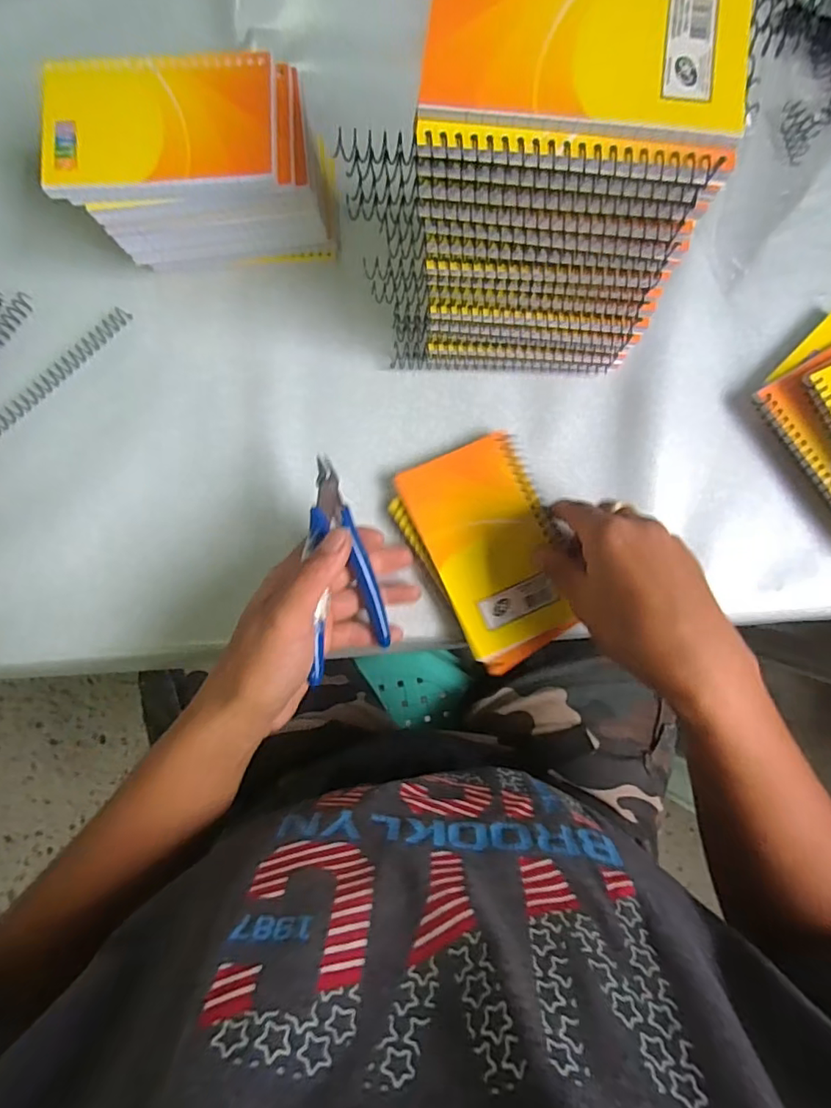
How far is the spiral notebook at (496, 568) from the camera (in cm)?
34.5
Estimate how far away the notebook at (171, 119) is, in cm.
30.7
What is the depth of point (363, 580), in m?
0.304
